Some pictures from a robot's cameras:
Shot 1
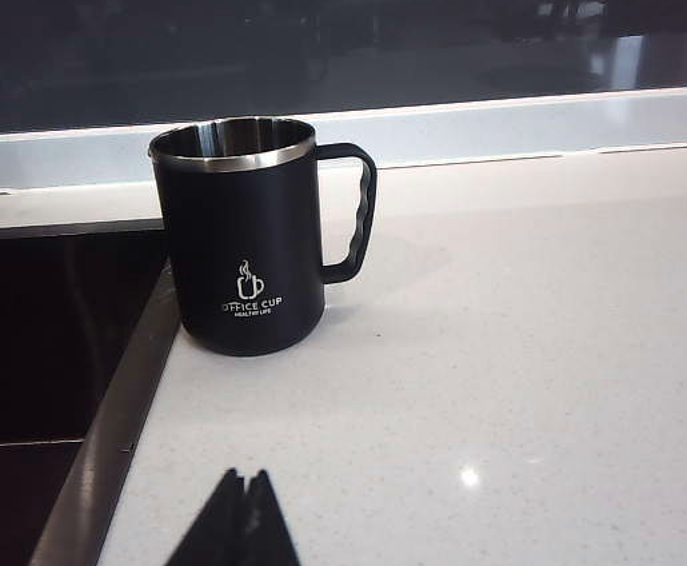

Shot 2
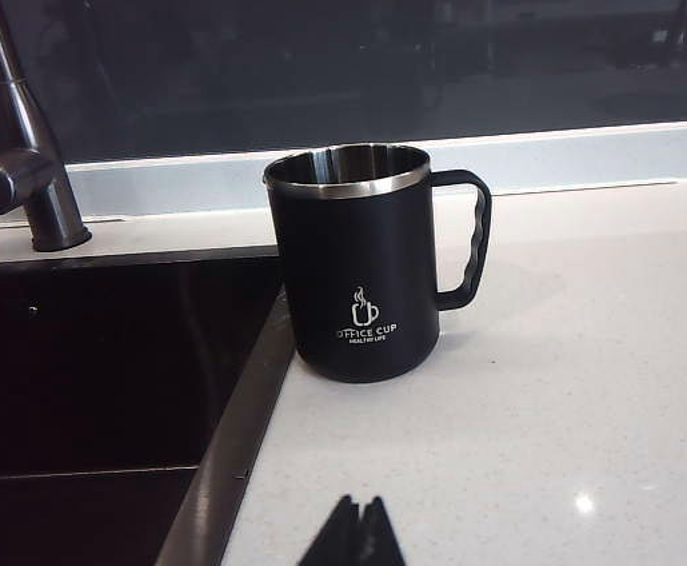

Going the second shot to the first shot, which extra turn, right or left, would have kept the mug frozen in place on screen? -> left
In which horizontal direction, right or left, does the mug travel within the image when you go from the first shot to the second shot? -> right
